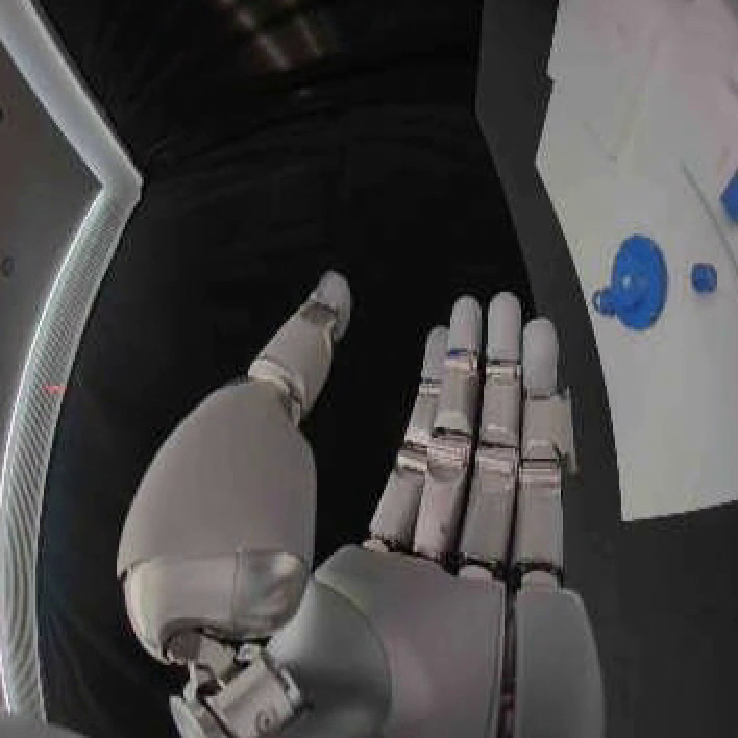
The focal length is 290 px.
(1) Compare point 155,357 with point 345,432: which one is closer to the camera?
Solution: point 345,432
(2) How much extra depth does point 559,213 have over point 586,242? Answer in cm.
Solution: about 4.5 cm
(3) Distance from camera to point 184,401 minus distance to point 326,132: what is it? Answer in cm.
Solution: about -19.5 cm
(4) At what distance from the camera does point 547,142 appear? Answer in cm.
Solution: about 26.0 cm
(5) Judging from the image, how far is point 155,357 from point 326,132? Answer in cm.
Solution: about 92.5 cm
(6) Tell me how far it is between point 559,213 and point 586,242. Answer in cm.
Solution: about 6.2 cm
